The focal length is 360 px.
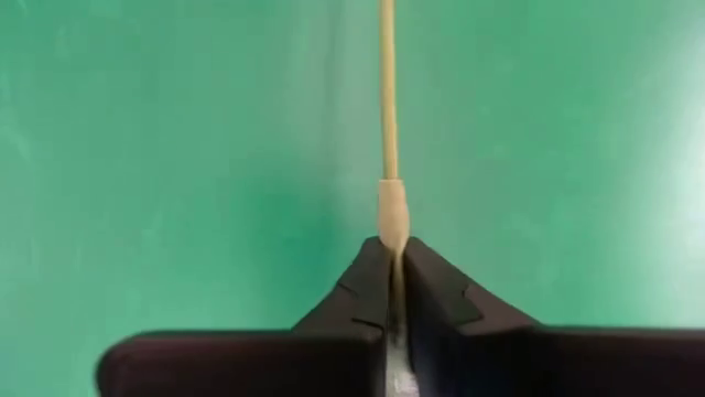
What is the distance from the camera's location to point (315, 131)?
0.163 meters

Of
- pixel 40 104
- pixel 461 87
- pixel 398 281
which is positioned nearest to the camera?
pixel 398 281

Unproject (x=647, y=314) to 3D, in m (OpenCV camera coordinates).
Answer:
(0.171, 0.069, 0.205)

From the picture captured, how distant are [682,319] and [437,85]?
0.665 ft

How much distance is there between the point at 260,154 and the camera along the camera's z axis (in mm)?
158

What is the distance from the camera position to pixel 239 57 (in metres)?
0.156

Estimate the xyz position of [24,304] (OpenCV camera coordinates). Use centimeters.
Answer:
(-12.9, 4.3, 14.0)

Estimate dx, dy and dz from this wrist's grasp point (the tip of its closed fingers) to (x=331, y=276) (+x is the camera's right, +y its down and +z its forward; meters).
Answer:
(-0.020, 0.018, 0.055)

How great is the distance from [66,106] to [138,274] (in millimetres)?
73

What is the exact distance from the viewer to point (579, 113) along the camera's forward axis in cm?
19.4

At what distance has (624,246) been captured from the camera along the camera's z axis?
0.661 feet

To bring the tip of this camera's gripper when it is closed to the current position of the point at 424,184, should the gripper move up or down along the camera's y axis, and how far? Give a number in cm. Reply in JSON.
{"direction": "up", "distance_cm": 2.4}

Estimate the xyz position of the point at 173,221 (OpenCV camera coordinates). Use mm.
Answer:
(-76, 11, 151)

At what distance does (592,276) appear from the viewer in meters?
0.196

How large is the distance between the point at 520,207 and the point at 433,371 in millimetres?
137

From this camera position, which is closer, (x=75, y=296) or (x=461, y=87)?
(x=75, y=296)

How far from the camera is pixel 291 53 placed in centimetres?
16.0

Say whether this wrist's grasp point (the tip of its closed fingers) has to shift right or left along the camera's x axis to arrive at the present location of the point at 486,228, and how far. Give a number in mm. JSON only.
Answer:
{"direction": "right", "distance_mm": 58}

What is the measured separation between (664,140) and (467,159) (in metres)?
0.129

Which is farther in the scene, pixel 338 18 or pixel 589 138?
pixel 589 138

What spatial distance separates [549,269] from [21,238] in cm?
24.2

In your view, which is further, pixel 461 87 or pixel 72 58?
pixel 461 87

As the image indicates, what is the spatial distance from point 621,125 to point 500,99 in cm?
7.9

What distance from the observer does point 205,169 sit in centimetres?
15.3

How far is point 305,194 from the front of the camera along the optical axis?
162mm

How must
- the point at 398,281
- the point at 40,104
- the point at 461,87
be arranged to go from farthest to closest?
the point at 461,87
the point at 40,104
the point at 398,281

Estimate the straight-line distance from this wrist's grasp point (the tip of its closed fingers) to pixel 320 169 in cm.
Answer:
6.7
